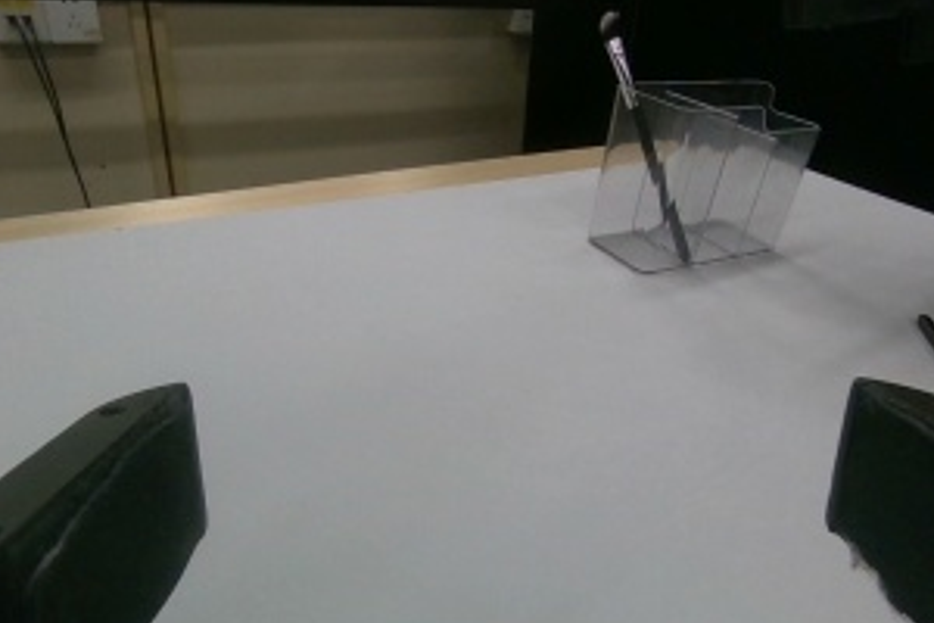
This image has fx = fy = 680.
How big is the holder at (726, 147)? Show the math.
Physical span ≈ 12.4 cm
Opposite edges: (688, 262), (723, 82)
Apparent span = √((723 − 688)² + (262 − 82)²) = 183 px
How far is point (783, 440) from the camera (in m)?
0.293
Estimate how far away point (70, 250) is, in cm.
37.6
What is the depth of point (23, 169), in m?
1.288
